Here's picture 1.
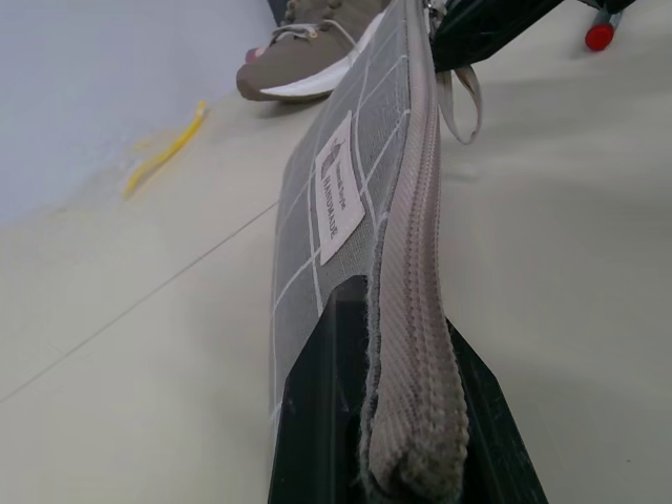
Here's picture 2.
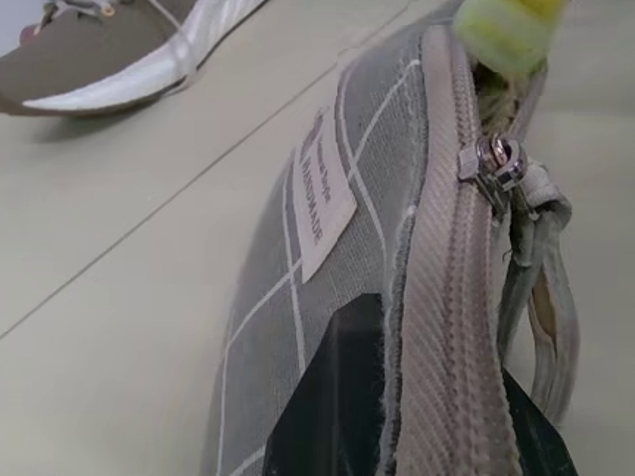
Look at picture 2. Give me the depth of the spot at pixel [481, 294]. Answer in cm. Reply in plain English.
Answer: It's about 6.6 cm away.
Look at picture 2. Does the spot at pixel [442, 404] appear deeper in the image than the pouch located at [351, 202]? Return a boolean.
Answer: False
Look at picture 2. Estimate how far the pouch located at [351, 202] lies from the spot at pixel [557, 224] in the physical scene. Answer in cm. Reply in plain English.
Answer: That's roughly 4.1 cm.
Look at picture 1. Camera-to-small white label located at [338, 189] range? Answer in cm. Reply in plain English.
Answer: About 13.0 cm.
